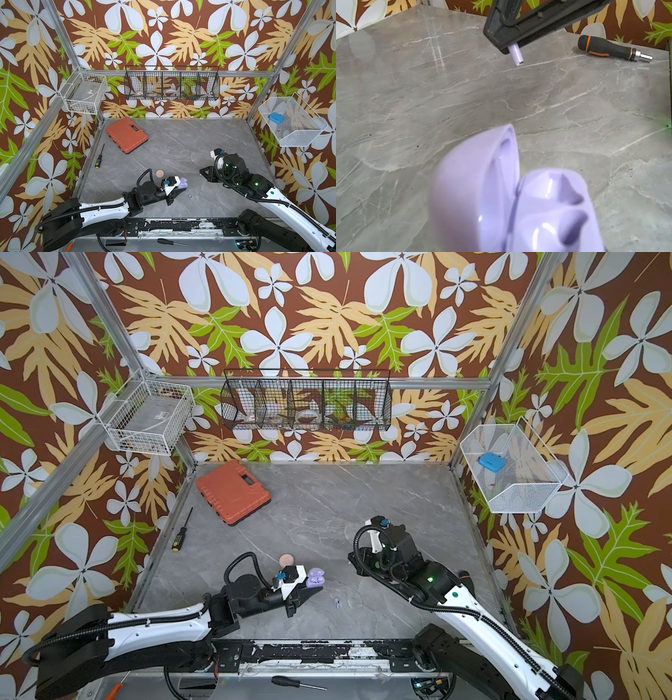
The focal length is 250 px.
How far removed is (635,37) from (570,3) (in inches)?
21.50

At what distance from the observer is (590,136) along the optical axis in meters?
0.355

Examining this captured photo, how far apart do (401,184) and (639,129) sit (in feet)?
1.049

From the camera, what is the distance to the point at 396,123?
412mm

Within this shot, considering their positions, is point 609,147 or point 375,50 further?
point 375,50

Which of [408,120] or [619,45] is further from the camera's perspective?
[619,45]

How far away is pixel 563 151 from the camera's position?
34.3 centimetres

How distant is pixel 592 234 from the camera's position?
0.063 meters

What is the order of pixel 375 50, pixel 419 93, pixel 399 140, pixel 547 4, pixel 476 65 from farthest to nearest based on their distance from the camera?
pixel 375 50 → pixel 476 65 → pixel 419 93 → pixel 399 140 → pixel 547 4

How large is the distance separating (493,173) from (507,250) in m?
0.017

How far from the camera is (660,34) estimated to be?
53.5 centimetres

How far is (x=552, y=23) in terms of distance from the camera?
0.146 m

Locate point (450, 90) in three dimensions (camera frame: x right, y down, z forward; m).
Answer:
(-0.087, -0.059, 0.460)

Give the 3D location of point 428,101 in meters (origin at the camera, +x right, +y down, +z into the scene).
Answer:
(-0.117, -0.040, 0.441)

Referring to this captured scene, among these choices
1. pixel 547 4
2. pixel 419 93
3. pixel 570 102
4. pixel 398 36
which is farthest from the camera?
pixel 398 36

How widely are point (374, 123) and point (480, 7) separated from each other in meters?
0.487

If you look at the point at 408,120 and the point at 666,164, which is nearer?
the point at 666,164

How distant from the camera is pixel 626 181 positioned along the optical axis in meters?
0.300

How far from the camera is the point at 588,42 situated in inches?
19.54

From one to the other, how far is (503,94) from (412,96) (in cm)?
14.9

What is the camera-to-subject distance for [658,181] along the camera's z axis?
0.966 ft

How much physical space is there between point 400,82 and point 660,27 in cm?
56.2

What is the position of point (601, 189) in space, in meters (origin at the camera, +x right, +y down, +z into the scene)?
(0.116, 0.069, 0.297)
